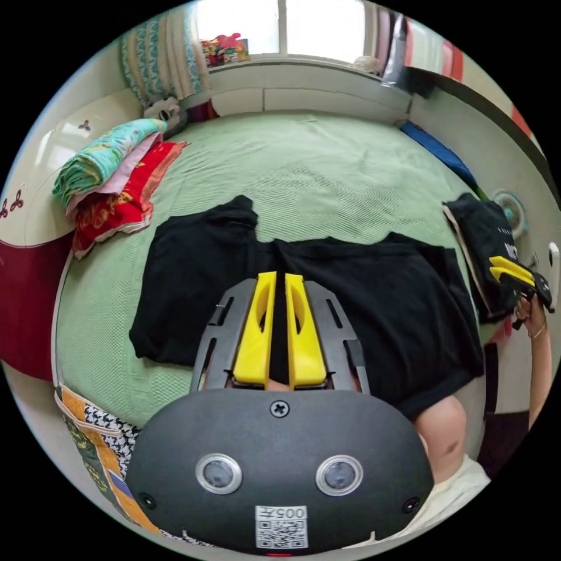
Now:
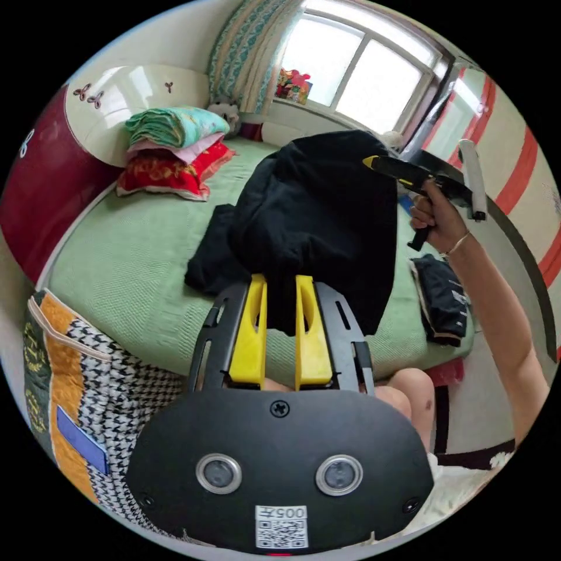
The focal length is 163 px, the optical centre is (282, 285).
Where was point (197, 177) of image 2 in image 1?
[134, 201]
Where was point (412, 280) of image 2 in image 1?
[452, 235]
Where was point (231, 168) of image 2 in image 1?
[180, 164]
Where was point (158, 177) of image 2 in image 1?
[100, 223]
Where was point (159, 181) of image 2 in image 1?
[102, 226]
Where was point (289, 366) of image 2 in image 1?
hidden
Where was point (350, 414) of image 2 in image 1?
on the gripper
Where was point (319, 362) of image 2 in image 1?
moved
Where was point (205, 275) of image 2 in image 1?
[155, 339]
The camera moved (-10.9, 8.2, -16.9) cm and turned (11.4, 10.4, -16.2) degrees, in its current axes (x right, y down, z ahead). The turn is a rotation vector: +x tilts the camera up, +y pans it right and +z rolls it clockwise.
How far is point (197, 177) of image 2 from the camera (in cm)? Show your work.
In image 1: (134, 201)
Lens distortion: too large to triangulate
Depth ≈ 48.0 cm
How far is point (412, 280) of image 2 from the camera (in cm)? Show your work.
In image 1: (452, 235)
Lens distortion: too large to triangulate
Depth ≈ 57.9 cm
